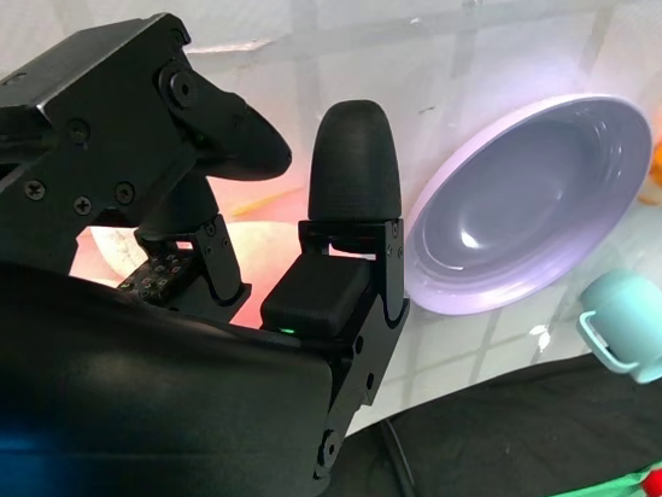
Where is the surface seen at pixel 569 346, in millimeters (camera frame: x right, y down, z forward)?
(314, 129, 612)

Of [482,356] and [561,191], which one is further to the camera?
[482,356]

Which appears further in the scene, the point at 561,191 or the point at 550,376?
the point at 550,376

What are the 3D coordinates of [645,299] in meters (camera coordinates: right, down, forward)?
(0.299, 0.049, 0.439)

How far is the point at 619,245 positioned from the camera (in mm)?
459

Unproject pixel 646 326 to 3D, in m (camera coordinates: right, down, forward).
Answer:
(0.288, 0.071, 0.421)

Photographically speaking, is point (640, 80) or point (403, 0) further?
point (640, 80)

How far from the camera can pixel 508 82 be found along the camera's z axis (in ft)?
0.940

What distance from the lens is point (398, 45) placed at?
24.5 cm

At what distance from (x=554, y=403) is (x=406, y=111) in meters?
0.738

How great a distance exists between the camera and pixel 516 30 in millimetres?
263

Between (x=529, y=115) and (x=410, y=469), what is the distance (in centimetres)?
63.5

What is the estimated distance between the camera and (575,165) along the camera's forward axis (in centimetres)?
33.4

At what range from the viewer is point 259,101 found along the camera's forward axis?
24.0cm

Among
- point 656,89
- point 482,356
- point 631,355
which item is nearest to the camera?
point 656,89

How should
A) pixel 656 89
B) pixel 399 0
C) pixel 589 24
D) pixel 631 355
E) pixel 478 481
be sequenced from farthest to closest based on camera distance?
pixel 478 481 > pixel 631 355 > pixel 656 89 > pixel 589 24 > pixel 399 0

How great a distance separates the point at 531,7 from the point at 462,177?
0.106 metres

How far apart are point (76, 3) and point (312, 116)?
0.381 feet

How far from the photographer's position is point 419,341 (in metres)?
0.467

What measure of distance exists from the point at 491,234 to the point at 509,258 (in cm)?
3.4

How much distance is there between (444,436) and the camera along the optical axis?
2.533 feet

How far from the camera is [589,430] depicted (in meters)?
0.796

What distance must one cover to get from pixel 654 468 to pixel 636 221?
0.587 metres
